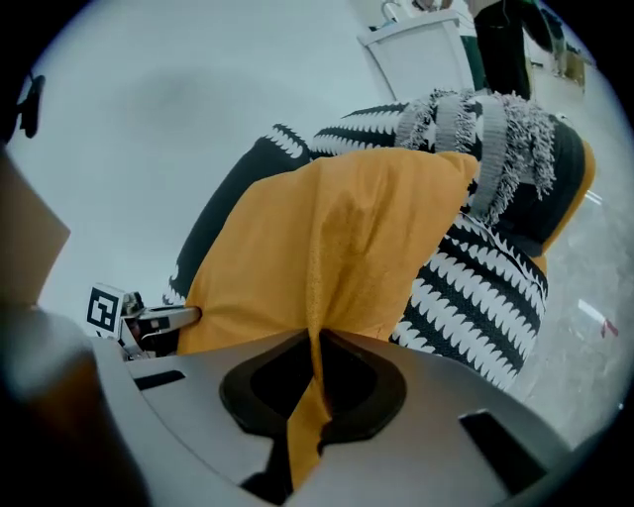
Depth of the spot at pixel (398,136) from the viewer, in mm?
183 mm, roughly.
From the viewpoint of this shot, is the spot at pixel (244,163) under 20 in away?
yes
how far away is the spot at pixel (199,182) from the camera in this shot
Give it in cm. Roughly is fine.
The camera is 32 cm from the spot at pixel (199,182).
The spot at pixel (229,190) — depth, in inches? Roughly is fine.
It's about 13 in away.
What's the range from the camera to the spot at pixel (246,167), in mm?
323 mm or so.
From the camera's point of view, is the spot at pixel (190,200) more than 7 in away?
yes
